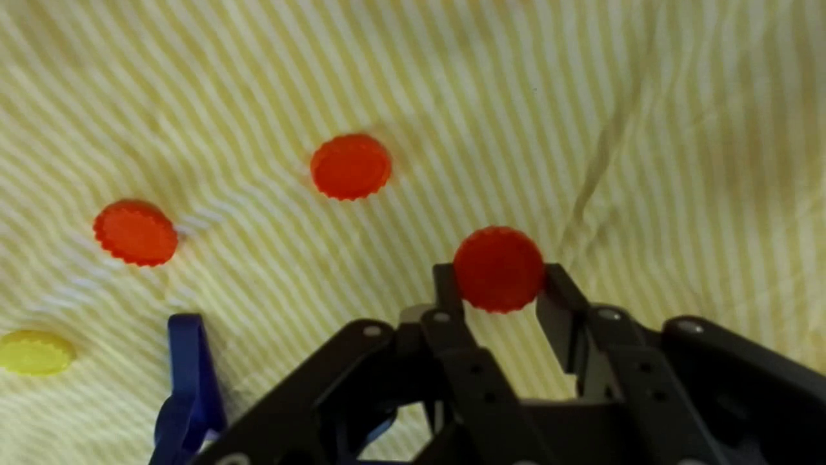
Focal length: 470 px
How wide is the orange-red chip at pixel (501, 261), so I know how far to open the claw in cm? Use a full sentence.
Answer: Edge to edge, the orange-red chip at pixel (501, 261) spans 2.8 cm.
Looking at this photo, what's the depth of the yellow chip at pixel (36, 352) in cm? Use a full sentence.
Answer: The camera sees the yellow chip at pixel (36, 352) at a depth of 23.3 cm.
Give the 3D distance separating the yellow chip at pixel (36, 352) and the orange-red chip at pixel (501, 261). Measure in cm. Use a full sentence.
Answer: The distance separating the yellow chip at pixel (36, 352) and the orange-red chip at pixel (501, 261) is roughly 23.4 cm.
